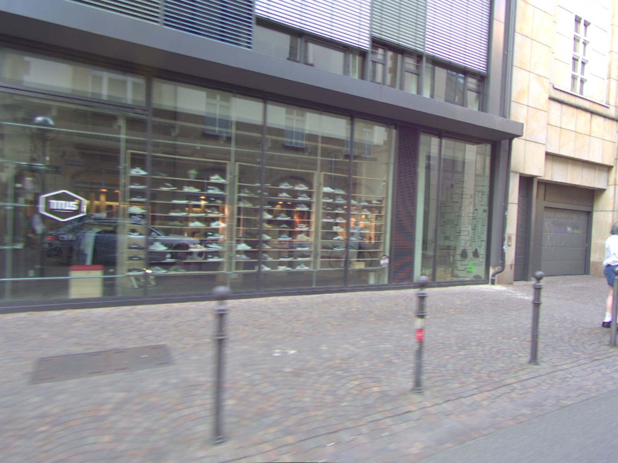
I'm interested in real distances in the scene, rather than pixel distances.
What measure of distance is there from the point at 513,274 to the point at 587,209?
530cm

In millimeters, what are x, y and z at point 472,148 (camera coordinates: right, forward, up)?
(4534, 10718, 2215)

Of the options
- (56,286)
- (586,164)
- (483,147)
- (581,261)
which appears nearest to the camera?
(56,286)

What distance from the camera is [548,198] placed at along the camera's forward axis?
1325 centimetres

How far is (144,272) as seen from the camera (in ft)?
20.5

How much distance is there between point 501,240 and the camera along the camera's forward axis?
10608mm

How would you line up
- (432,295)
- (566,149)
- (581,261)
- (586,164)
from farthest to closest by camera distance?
(581,261) > (586,164) > (566,149) > (432,295)

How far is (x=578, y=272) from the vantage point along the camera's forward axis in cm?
1400

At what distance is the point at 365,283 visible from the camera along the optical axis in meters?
8.57

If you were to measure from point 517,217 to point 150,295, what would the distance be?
10.8m

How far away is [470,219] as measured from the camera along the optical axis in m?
11.1

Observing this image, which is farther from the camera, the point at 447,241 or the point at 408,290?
the point at 447,241

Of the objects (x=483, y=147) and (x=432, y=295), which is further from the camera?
(x=483, y=147)

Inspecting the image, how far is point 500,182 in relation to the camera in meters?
10.6

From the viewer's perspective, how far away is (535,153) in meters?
11.6

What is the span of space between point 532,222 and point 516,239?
59.8 inches

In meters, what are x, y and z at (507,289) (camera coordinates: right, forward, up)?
(4.82, 9.42, -1.37)

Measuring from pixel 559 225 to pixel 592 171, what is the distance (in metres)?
2.10

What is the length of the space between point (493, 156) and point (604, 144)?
6437mm

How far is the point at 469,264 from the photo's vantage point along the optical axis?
1102cm

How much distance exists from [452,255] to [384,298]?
5.07 m

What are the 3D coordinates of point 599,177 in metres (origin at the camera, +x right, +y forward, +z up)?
(10.50, 14.14, 1.87)

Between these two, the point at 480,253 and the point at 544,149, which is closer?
the point at 480,253
